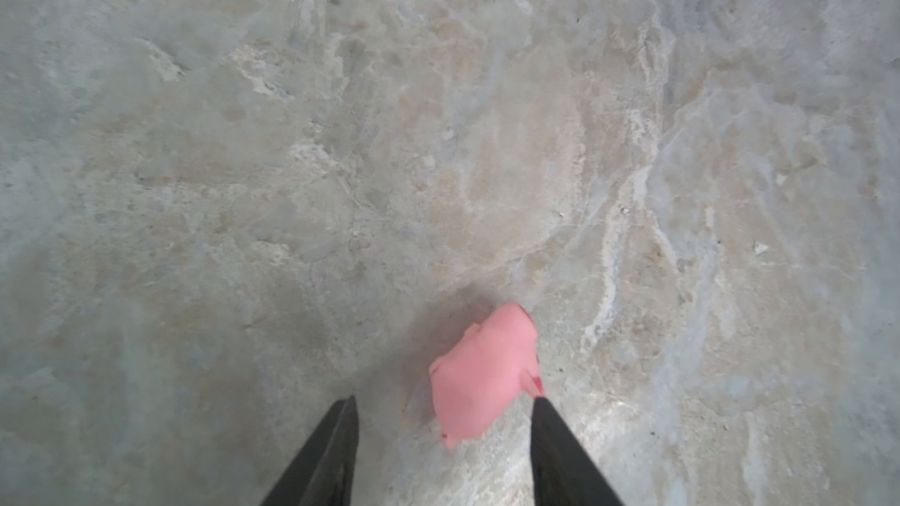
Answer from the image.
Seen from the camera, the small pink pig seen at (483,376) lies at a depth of 0.13 m.
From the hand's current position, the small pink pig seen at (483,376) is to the right.
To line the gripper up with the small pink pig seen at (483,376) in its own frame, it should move 0.01 m to the right and 0.02 m down.
